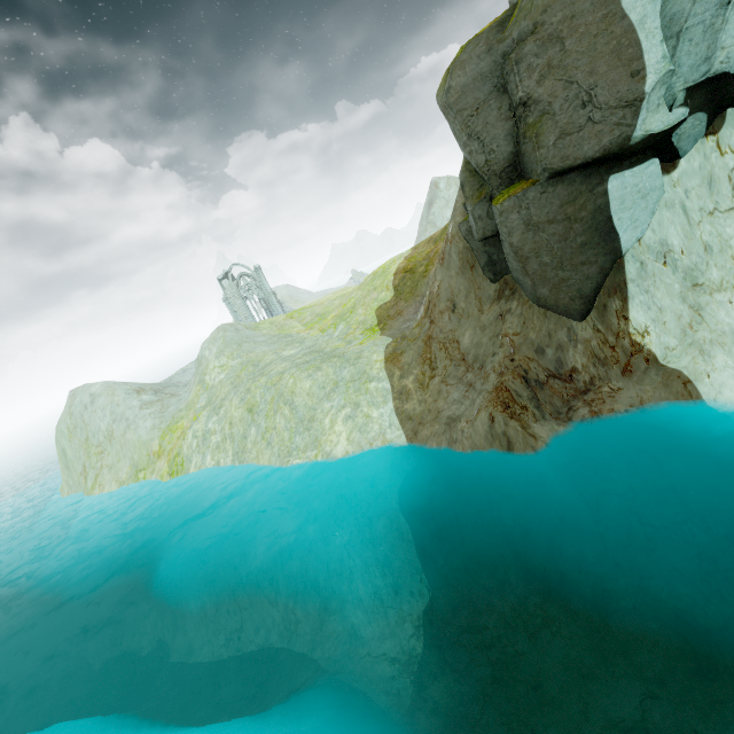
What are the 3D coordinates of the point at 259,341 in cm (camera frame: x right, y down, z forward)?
(-999, -240, 3419)

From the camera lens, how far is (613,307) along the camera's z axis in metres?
13.3

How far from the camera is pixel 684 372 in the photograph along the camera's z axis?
1198cm

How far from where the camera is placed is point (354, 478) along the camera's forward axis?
17.7 metres

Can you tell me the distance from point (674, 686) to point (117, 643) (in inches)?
1146

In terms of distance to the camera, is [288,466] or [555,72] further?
[288,466]

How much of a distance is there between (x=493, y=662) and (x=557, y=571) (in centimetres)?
377

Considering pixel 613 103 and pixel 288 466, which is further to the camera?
pixel 288 466

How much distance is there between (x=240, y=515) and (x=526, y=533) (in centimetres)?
1548

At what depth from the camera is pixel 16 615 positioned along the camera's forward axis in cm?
2969

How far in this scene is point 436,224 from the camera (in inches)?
2398

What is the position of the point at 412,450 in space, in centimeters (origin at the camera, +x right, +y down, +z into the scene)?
(207, 380, 1677)

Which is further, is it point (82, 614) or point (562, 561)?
point (82, 614)

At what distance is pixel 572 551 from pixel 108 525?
31948 mm

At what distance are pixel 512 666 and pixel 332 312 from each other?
2818 cm

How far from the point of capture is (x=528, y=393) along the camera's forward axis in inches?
544

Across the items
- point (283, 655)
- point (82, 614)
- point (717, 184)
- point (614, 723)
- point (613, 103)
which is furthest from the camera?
point (82, 614)

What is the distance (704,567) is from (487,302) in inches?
453

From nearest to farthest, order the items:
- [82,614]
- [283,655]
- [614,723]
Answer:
1. [614,723]
2. [283,655]
3. [82,614]

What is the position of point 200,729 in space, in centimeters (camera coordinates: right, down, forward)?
(-476, 1035, 1046)

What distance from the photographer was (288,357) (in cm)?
2869

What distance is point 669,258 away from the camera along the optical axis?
12391mm

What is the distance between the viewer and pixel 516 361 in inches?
561
